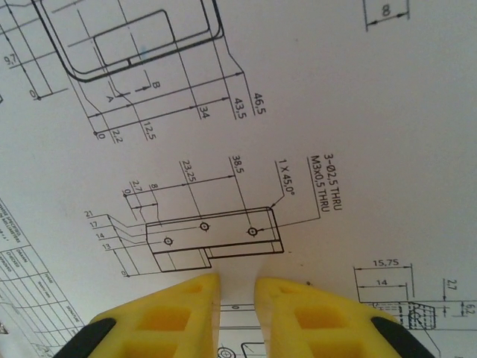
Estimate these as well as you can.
**Question:** To center the drawing at 335,112 on the gripper's axis, what sideways and vertical motion is required? Report lengths in inches.
**Answer:** right by 0.8; up by 2.3

